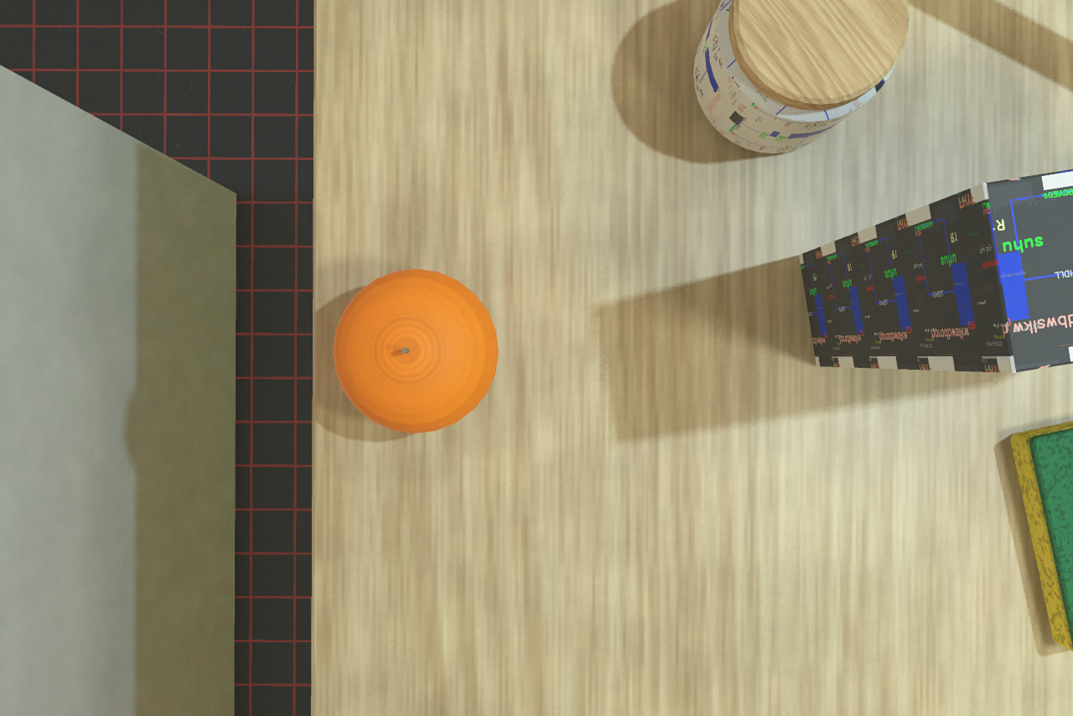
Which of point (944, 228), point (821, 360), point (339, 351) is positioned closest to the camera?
point (944, 228)

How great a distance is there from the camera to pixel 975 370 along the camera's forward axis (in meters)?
0.340

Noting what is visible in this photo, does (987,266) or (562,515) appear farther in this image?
(562,515)

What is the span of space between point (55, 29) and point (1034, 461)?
1241 millimetres

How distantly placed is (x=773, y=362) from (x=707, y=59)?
16.2 cm

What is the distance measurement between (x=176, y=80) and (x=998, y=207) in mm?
1168

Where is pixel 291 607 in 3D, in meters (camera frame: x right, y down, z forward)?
(-0.312, 0.317, 1.266)

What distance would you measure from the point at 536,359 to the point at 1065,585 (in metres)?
0.295

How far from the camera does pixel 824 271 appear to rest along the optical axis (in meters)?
0.493

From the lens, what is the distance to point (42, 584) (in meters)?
0.772

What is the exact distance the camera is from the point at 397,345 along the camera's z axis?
0.460m

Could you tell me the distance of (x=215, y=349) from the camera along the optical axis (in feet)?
3.895

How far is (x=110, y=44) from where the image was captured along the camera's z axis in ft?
4.150

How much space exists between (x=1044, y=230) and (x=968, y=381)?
23.9 cm

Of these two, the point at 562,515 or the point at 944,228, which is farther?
the point at 562,515

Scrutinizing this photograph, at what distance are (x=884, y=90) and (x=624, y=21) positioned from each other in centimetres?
14.4

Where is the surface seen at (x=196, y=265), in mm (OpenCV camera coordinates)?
(-382, -104, 1119)

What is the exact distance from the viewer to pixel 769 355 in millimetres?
535

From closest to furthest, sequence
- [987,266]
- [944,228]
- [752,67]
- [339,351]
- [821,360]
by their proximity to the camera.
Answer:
[987,266]
[944,228]
[752,67]
[339,351]
[821,360]

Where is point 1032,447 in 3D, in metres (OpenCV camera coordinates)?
(0.254, 0.046, 0.510)

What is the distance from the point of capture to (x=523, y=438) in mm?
535

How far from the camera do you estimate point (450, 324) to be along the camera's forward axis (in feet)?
1.527

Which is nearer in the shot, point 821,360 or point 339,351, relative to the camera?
point 339,351
